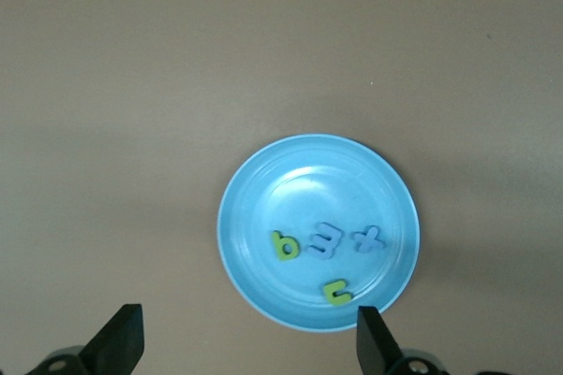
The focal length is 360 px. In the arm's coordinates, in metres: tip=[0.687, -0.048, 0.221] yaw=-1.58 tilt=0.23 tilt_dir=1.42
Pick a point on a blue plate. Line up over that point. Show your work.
Blue plate: at (318, 226)
Spot straight below the gripper: (310, 236)
Gap right in the image ≈ 0.009 m
Gap up in the image ≈ 0.011 m
Image right, in the arm's axes = (cos(yaw), sin(yaw)) = (cos(-1.58), sin(-1.58)) = (-0.009, -1.000)
Image up, in the arm's axes = (-sin(yaw), cos(yaw)) = (1.000, -0.009)
Move = gap right × image right + gap up × image up = 0.009 × (-0.009, -1.000) + 0.011 × (1.000, -0.009) = (0.011, -0.009) m
New position = tip + move = (0.687, -0.048) + (0.011, -0.009) = (0.698, -0.057) m
Distance to move = √(0.011² + (-0.009)²) = 0.014 m
Already lined up (within 0.02 m)? 0.014 < 0.02, so yes
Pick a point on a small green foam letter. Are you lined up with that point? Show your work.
Small green foam letter: at (285, 245)
Spot straight below the gripper: (310, 236)
Gap right in the image ≈ -0.027 m
Gap up in the image ≈ -0.010 m
Image right, in the arm's axes = (cos(yaw), sin(yaw)) = (cos(-1.58), sin(-1.58)) = (-0.009, -1.000)
Image up, in the arm's axes = (-sin(yaw), cos(yaw)) = (1.000, -0.009)
Move = gap right × image right + gap up × image up = -0.027 × (-0.009, -1.000) + (-0.010) × (1.000, -0.009) = (-0.010, 0.027) m
New position = tip + move = (0.687, -0.048) + (-0.010, 0.027) = (0.677, -0.021) m
Distance to move = √((-0.010)² + 0.027²) = 0.029 m
Lined up (within 0.02 m)? 0.029 ≥ 0.02, so no
